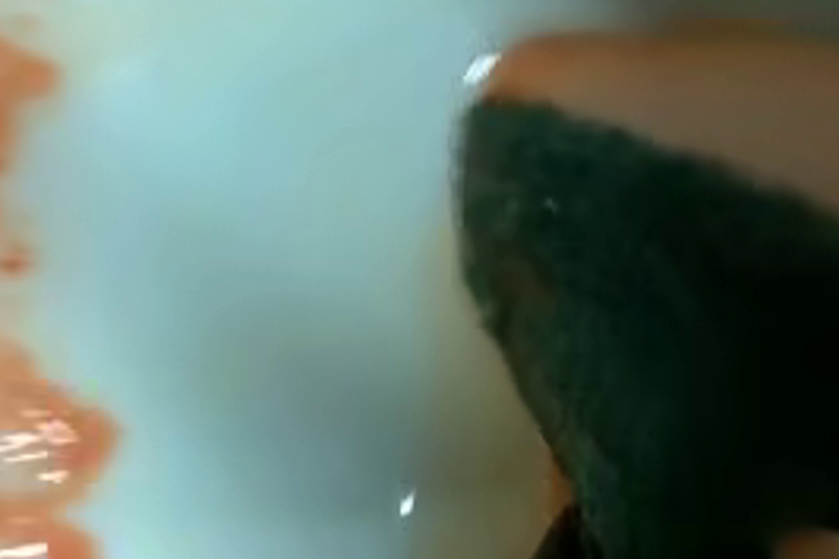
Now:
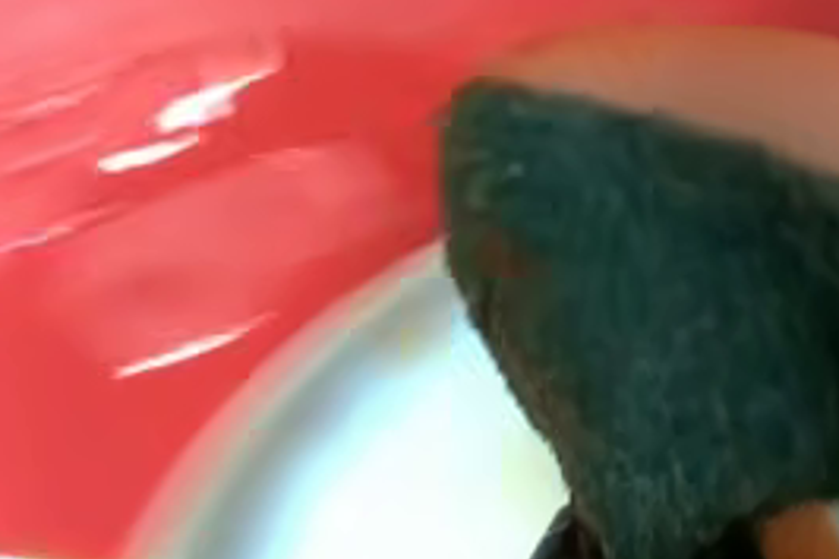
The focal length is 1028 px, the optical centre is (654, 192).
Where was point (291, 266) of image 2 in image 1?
out of view
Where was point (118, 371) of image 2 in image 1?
out of view
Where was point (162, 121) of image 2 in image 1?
out of view
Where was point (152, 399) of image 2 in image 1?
out of view
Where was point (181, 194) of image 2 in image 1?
out of view
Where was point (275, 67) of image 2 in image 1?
out of view
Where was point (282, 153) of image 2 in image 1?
out of view
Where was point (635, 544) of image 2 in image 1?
on the gripper
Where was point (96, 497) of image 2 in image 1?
out of view
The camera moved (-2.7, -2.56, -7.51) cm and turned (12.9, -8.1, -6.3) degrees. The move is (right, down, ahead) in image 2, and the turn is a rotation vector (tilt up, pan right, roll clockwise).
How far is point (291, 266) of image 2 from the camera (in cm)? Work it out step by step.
Same point in image 1: out of view, so can't triangulate
Depth by eye: about 14.7 cm
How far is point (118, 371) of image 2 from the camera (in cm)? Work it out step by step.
Same point in image 1: out of view, so can't triangulate
Depth by eye: about 14.6 cm
